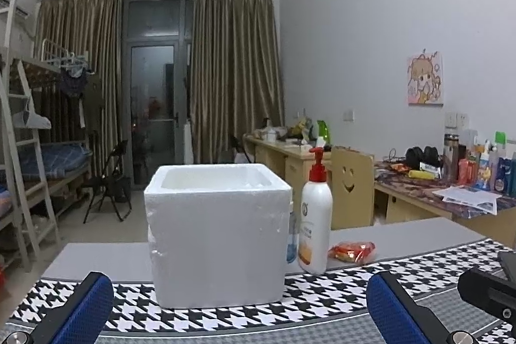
1. width of the white foam box?
around 167 millimetres
